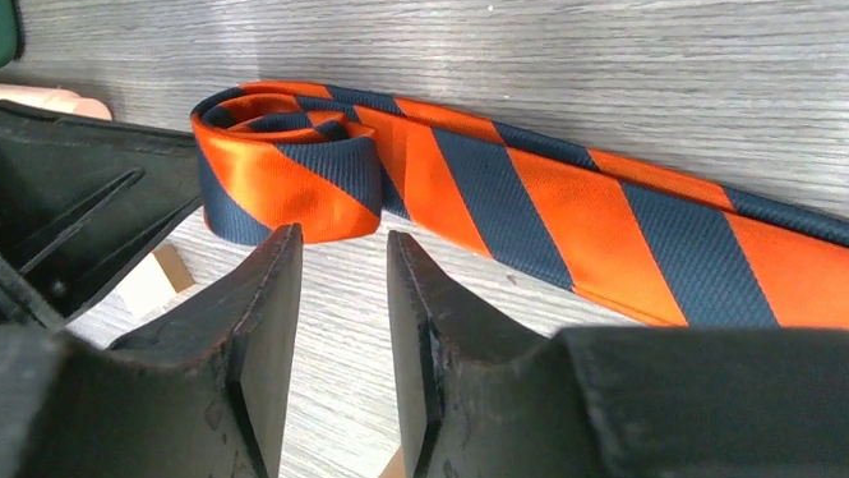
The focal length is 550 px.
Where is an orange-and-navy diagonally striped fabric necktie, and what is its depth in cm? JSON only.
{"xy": [681, 249], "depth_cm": 14.1}
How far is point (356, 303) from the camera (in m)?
0.23
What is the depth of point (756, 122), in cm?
13.2
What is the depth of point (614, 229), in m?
0.15
